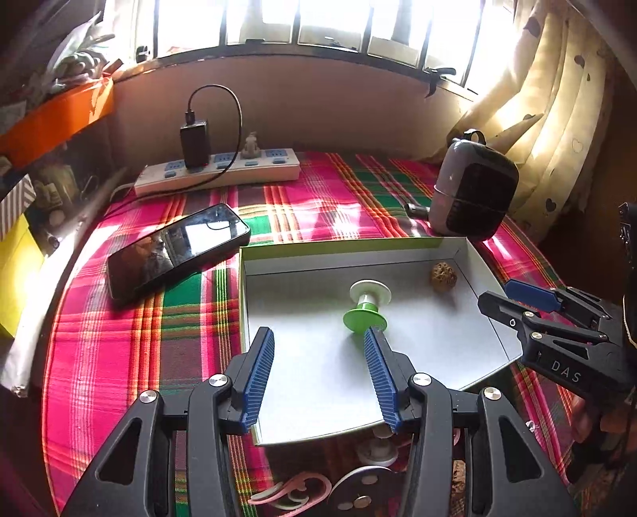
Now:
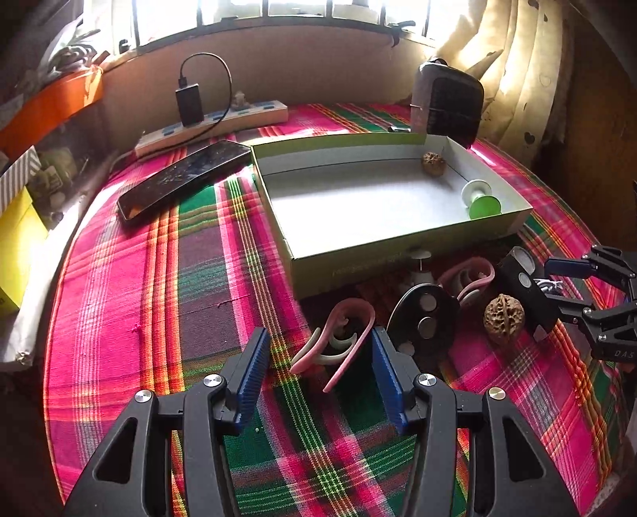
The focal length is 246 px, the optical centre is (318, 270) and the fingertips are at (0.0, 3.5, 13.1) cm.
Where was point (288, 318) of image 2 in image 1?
[253, 458]
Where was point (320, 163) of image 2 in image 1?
[317, 267]
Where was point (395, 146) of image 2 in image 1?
[405, 251]
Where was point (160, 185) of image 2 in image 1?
[148, 260]
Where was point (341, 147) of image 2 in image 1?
[344, 252]
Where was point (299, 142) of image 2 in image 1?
[295, 247]
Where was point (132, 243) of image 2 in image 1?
[118, 326]
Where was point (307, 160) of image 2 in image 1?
[302, 264]
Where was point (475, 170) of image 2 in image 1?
[485, 284]
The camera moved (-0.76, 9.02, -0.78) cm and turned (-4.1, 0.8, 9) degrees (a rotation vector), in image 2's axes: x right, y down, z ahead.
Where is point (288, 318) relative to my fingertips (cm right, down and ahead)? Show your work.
Same point in image 1: (253, 458)
Lens distortion: too large to triangulate
Depth ≈ 13.5 cm
Right of the camera = (x - centre x) · depth / focal length = (288 - 318) · 13.5 / 246 = -1.6 cm
Down from the camera = (y - centre y) · depth / focal length = (318 - 270) · 13.5 / 246 = 2.6 cm
Offset = (right, down, depth) - fingertips = (-1.6, 2.6, 13.5) - (0.0, 3.5, 13.1) = (-1.6, -0.9, 0.4) cm
Would the fingertips close on that exact spot? maybe
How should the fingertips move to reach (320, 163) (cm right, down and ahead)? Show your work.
Same point in image 1: (317, 267)
Lens distortion: too large to triangulate
Depth ≈ 23.2 cm
Right of the camera ≈ 0.2 cm
Down from the camera ≈ -10.8 cm
Offset = (right, down, depth) - fingertips = (0.2, -10.8, 23.2) - (0.0, 3.5, 13.1) = (0.2, -14.3, 10.1) cm
Would the fingertips close on that exact spot? no
